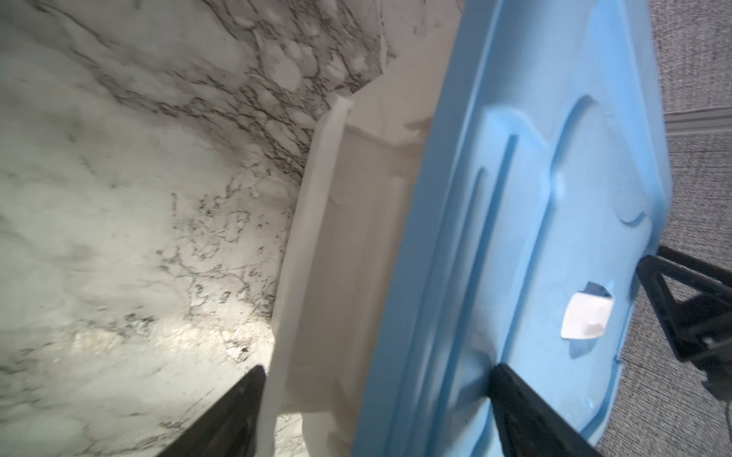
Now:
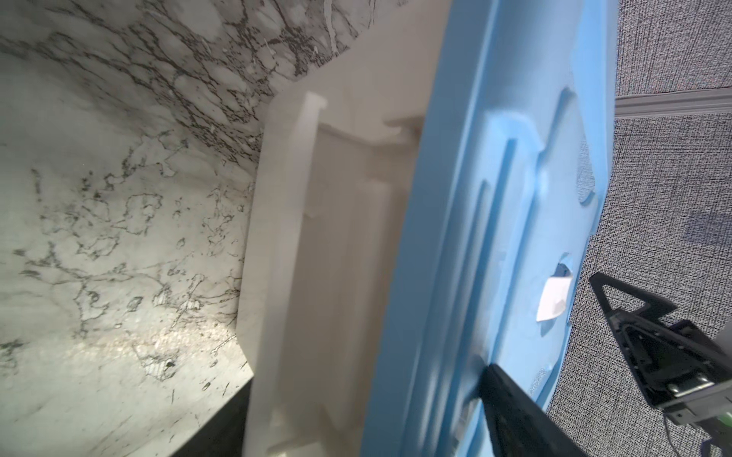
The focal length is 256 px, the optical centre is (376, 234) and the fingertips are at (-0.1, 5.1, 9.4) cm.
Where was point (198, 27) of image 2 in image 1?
[284, 83]
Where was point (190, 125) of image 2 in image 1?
[273, 158]
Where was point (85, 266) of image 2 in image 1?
[196, 264]
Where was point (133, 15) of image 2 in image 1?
[242, 79]
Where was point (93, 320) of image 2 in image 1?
[197, 307]
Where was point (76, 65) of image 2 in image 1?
[204, 119]
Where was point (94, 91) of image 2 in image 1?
[214, 136]
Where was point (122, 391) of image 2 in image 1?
[210, 367]
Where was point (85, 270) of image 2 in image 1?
[196, 268]
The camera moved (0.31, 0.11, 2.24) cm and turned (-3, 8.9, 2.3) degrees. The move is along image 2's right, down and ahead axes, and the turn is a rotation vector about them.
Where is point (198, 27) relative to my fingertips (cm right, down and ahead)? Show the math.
In image 1: (284, 83)
Lens distortion: small
Without the rotation = (284, 83) rotated by (3, -8.9, -2.3) degrees = (225, 57)
Disparity in y = 57 - 27 = 30 px
Pixels from centre = 57 - 234 = -177 px
Depth = (focal length * move down - pixels from centre * move ahead) / disparity = (256 * 0.11 - (-177) * 2.24) / 30 = (28.16 - (-396.48)) / 30 = 424.64 / 30 = 14.2 cm
Right of the camera: about -9.9 cm
Down from the camera: about -10.8 cm
From the fingertips = (right, down, depth) - fingertips = (-9.9, -10.8, 14.2) - (-0.1, 5.1, 9.4) = (-9.8, -15.9, 4.8) cm
If I closed now, would that point be between the fingertips? no
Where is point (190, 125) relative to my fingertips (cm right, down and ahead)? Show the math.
In image 1: (273, 158)
Lens distortion: small
Without the rotation = (273, 158) rotated by (3, -8.9, -2.3) degrees = (217, 142)
Disparity in x = 217 - 190 = 27 px
Pixels from centre = 217 - 376 = -159 px
Depth = (focal length * move right - pixels from centre * move ahead) / disparity = (256 * 0.31 - (-159) * 2.24) / 27 = (79.36 - (-356.16)) / 27 = 435.52 / 27 = 16.1 cm
Right of the camera: about -11.8 cm
Down from the camera: about -6.4 cm
From the fingertips = (right, down, depth) - fingertips = (-11.8, -6.4, 16.1) - (-0.1, 5.1, 9.4) = (-11.7, -11.5, 6.7) cm
If I closed now, would that point be between the fingertips? no
